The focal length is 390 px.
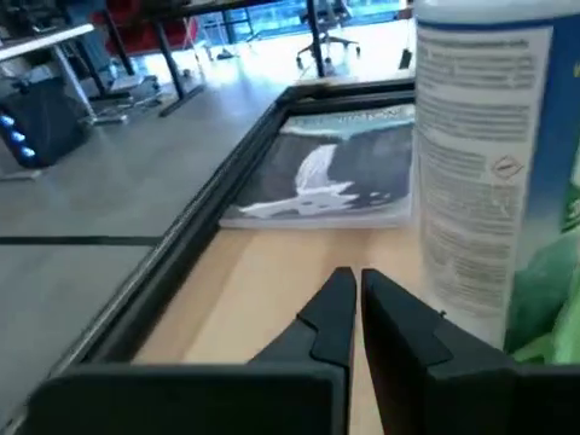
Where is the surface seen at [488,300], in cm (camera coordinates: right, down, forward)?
(8.0, 3.3, 15.0)

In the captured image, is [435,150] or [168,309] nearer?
[435,150]

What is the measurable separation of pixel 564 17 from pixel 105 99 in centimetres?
445.8

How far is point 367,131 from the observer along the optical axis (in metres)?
0.418

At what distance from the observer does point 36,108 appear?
10.314ft

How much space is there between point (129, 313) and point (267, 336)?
0.092 meters

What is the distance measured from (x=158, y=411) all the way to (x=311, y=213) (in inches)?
10.98

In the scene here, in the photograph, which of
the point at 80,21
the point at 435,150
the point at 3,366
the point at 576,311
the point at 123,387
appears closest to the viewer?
the point at 123,387

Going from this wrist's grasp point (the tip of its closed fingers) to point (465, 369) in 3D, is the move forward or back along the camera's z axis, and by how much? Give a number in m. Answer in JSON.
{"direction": "back", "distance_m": 0.053}

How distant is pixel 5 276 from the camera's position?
6.537ft

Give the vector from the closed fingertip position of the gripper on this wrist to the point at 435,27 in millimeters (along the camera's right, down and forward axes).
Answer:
(25, -78, 8)

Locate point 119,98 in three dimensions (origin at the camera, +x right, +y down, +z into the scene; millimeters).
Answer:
(-1665, -1167, 3992)

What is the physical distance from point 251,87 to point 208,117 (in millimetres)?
713

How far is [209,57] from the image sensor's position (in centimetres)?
462.2

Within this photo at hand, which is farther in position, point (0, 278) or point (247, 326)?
point (0, 278)

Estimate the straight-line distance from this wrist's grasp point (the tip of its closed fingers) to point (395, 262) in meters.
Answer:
0.156

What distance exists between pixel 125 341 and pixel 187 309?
0.040 meters

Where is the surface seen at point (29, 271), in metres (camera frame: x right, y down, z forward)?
(-1.241, 0.258, 1.974)

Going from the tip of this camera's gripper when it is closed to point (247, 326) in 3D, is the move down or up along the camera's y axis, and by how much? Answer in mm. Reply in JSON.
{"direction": "down", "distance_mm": 46}

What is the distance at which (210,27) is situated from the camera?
174.29 inches

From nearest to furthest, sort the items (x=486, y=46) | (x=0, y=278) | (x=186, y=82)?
(x=486, y=46) < (x=0, y=278) < (x=186, y=82)

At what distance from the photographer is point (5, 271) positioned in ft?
6.642

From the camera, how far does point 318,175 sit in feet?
1.187

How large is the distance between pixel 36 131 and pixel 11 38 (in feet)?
2.525

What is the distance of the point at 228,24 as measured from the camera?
4.330 m

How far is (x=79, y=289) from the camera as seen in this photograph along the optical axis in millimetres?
1767

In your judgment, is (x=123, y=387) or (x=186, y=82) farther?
(x=186, y=82)
